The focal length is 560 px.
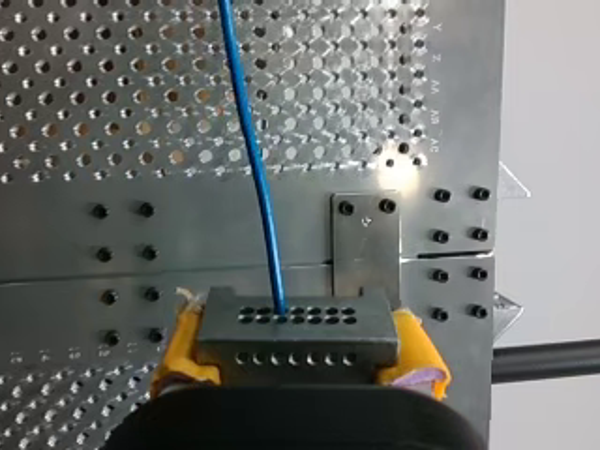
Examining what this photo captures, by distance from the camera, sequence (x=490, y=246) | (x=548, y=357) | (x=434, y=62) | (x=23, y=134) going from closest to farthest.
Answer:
(x=23, y=134) < (x=434, y=62) < (x=490, y=246) < (x=548, y=357)

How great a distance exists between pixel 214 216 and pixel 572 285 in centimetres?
30.8

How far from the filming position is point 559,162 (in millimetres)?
458

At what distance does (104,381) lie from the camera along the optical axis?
40.3cm

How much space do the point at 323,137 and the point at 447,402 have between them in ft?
0.742

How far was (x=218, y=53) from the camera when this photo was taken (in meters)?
0.379

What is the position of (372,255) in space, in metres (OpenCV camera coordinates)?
(0.053, 0.023, 0.410)

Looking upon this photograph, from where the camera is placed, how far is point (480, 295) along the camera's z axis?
0.430 meters

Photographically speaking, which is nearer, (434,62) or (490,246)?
(434,62)

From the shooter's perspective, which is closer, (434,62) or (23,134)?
(23,134)

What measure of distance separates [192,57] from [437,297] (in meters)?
0.246

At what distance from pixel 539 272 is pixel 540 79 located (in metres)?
0.155

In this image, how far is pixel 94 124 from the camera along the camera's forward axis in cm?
37.5

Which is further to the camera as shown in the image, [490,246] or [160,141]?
[490,246]

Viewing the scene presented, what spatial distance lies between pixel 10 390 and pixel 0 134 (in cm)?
17.8

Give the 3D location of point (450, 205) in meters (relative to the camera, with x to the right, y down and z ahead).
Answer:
(0.111, -0.014, 0.417)

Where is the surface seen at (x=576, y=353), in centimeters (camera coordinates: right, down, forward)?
(23.7, 11.0, 48.8)

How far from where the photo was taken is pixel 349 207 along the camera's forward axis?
403 millimetres

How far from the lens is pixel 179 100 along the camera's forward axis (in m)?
0.380

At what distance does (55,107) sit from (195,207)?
0.111 metres

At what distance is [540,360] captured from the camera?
1.581 ft

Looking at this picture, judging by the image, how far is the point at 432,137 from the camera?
40.8 cm

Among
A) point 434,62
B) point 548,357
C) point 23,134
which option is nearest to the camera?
point 23,134
